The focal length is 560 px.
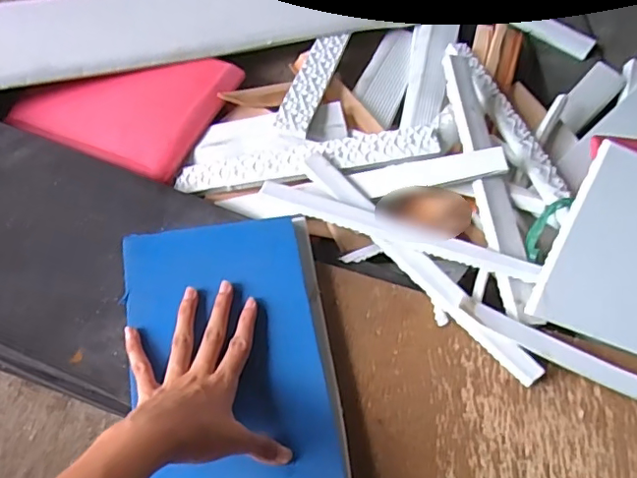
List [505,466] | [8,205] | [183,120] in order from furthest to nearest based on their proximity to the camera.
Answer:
[183,120] → [8,205] → [505,466]

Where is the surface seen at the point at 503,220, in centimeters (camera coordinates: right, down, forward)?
(17.1, -1.7, 53.1)

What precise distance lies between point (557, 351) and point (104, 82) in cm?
54.1

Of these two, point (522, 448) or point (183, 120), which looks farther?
point (183, 120)

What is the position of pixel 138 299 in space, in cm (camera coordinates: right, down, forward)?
(-15.1, 5.1, 46.4)

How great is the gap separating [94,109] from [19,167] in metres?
0.107

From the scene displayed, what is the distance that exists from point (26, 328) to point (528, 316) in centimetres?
43.3

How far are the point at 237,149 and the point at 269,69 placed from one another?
14.9 cm

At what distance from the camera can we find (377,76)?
69.0cm

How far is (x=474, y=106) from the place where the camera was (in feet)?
1.887

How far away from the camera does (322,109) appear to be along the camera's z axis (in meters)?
0.616

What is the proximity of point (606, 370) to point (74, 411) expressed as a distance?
0.465 metres

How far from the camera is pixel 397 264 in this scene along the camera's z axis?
0.524 m

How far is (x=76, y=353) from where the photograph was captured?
473 millimetres

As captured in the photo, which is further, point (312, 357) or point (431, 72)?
point (431, 72)

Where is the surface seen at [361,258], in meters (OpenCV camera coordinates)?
(0.040, 0.018, 0.536)

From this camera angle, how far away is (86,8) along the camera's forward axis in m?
0.621

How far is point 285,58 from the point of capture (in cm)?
69.5

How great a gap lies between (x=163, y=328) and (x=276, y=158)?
216mm

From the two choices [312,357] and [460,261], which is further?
[460,261]

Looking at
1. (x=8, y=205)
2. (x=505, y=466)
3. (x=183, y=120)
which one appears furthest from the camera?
(x=183, y=120)

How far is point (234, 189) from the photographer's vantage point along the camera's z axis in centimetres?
57.6

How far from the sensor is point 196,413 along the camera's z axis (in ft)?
1.160
